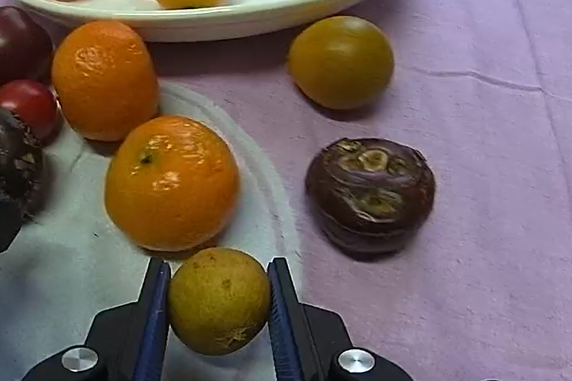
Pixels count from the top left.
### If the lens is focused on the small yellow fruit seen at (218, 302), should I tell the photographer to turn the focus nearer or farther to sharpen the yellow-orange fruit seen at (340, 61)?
farther

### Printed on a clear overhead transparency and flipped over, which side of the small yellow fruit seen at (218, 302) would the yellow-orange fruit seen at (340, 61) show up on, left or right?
left

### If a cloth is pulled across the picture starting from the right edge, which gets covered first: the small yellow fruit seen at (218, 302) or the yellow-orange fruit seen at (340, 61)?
the yellow-orange fruit

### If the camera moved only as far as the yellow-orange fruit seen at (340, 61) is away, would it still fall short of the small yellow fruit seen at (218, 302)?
no

